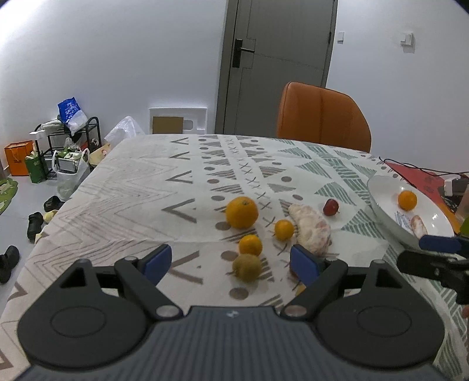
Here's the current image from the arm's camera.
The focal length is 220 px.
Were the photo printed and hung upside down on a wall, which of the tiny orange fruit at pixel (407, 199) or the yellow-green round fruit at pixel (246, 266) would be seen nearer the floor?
the tiny orange fruit
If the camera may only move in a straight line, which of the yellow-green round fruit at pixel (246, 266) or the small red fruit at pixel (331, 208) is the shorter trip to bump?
the yellow-green round fruit
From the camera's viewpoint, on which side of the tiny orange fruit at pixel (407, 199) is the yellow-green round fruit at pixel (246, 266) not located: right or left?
right
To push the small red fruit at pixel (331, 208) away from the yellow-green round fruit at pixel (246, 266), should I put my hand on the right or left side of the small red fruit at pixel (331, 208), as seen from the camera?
left
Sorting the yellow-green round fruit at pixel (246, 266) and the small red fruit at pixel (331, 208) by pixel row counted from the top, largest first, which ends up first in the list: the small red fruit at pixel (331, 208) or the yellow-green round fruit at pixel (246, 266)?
the yellow-green round fruit
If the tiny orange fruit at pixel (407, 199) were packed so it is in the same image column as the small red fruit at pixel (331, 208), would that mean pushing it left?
yes
